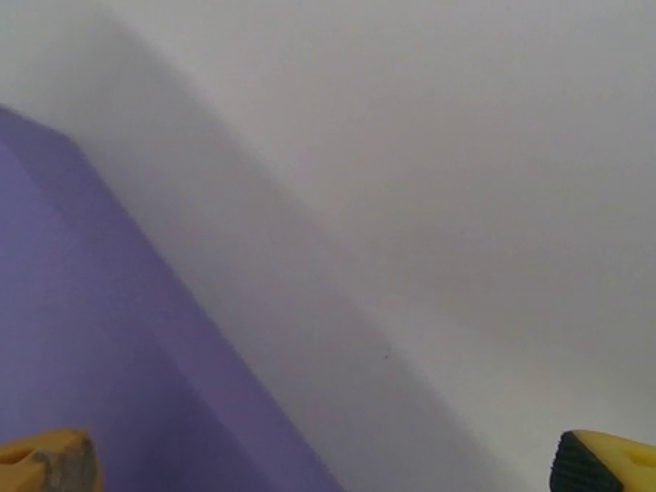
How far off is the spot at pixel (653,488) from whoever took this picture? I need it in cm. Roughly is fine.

Approximately 7 centimeters.

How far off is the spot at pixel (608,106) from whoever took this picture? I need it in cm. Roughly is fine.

Approximately 14 centimeters.

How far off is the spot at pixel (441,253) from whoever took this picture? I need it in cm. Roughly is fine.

Approximately 14 centimeters.

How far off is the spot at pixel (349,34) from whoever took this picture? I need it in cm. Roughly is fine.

Approximately 14 centimeters.

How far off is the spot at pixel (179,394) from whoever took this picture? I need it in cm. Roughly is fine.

Approximately 11 centimeters.

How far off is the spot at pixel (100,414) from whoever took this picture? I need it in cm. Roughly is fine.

Approximately 11 centimeters.

